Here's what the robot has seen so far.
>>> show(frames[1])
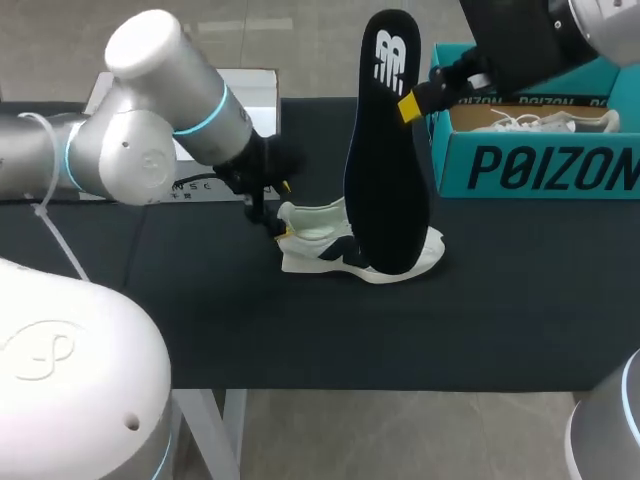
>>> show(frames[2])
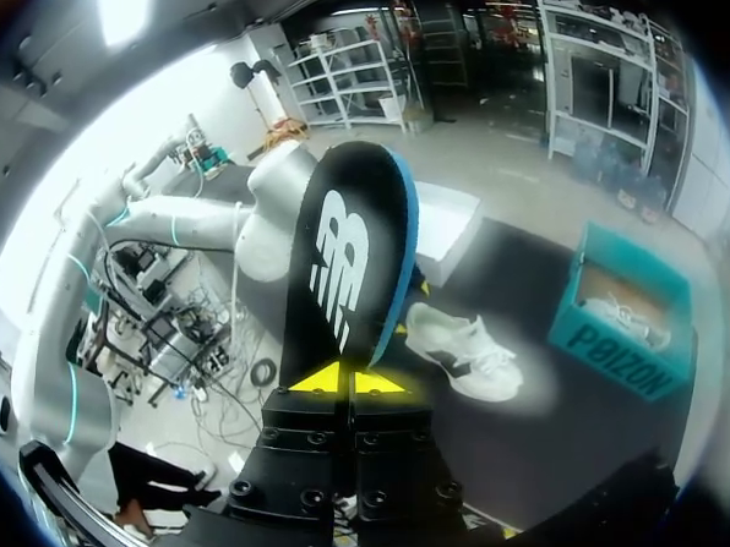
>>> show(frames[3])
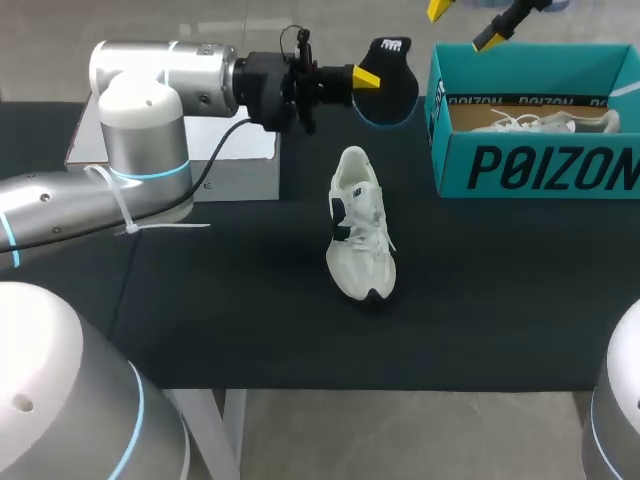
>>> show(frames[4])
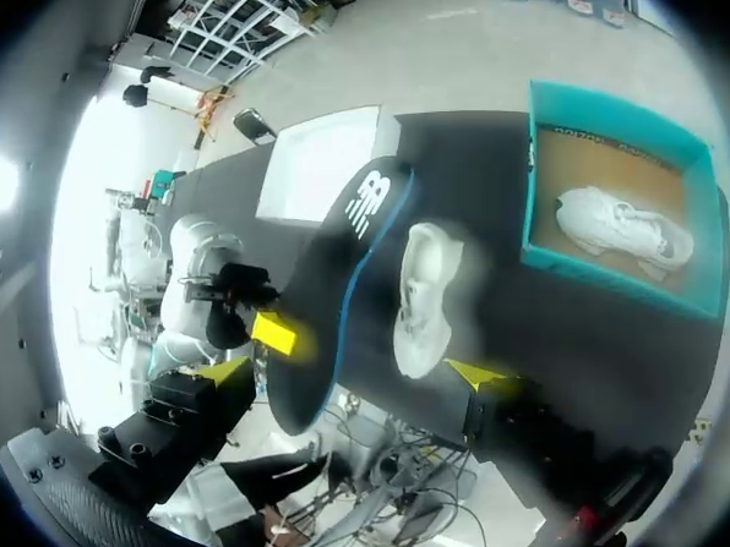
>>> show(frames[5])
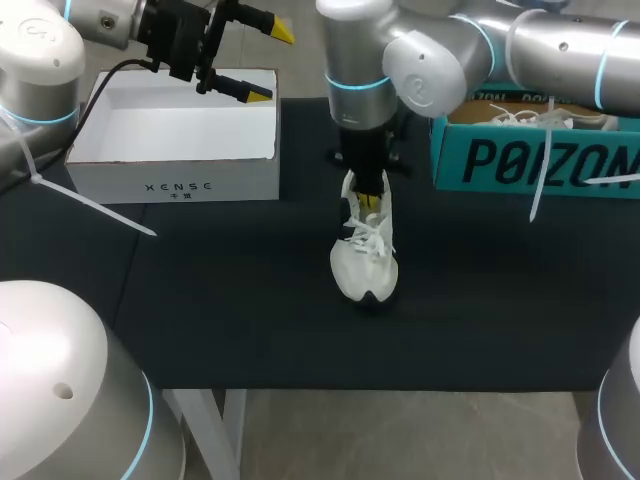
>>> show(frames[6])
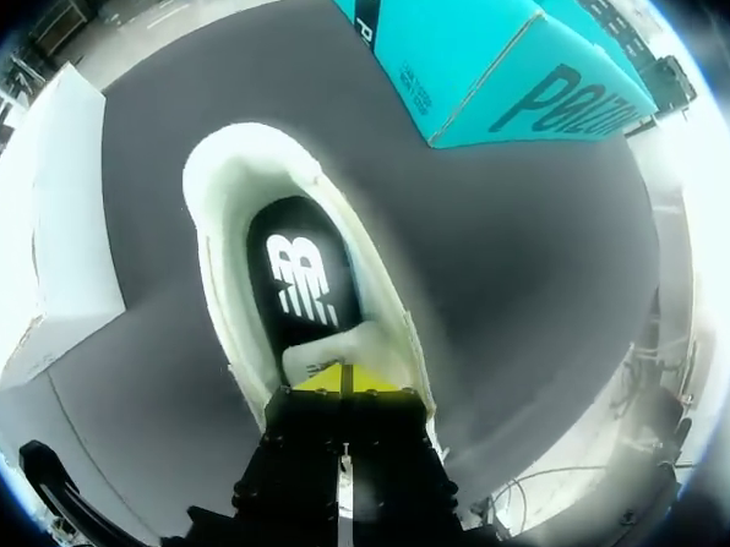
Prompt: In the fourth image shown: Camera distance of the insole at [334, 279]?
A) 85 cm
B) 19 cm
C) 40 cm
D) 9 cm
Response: B

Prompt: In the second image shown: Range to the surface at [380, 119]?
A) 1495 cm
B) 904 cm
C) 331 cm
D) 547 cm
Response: C

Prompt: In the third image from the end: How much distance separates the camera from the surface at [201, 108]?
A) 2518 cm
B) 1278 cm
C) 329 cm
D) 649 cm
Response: C

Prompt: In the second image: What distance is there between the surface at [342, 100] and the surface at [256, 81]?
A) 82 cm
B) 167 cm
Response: B

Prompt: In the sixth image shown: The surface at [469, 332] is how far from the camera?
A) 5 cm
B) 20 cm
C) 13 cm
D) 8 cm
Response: B

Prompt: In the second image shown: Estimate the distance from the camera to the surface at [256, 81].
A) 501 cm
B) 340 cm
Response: B

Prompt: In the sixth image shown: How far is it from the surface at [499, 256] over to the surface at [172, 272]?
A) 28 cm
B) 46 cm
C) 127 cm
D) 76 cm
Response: A

